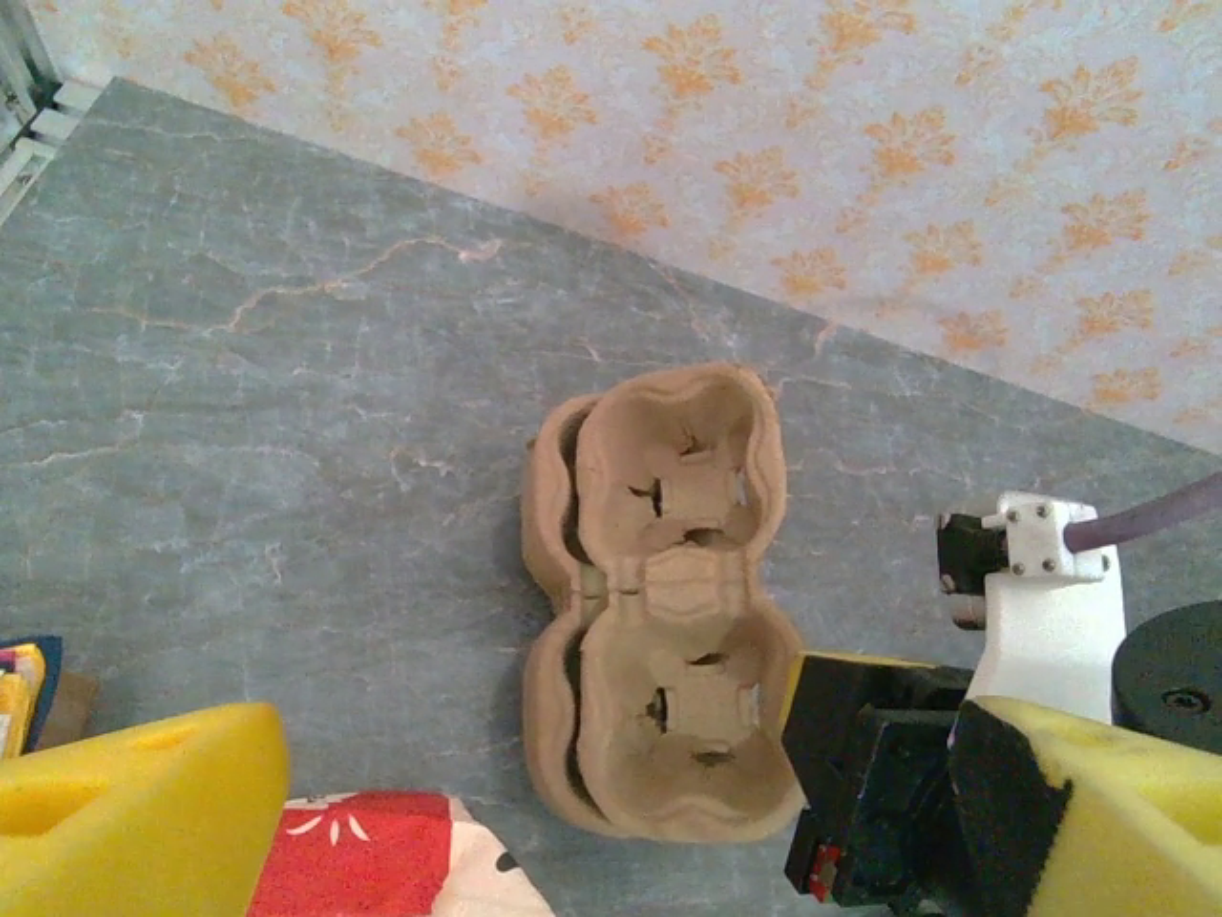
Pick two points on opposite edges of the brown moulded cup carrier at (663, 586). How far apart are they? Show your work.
Actual span ≈ 22.1 cm
Opposite edges: (663, 371), (663, 839)
Apparent span = 839 − 371 = 468 px
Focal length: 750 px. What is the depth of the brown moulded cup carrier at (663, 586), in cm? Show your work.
Depth = focal length × actual span / apparent span = 750 × 22.1 / 468 = 35.4 cm
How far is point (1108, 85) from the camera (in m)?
0.406
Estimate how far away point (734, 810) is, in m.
0.326
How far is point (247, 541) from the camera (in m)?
0.415
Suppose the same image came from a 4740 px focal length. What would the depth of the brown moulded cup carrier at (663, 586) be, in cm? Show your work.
Depth = focal length × actual span / apparent span = 4740 × 22.1 / 468 = 223.8 cm
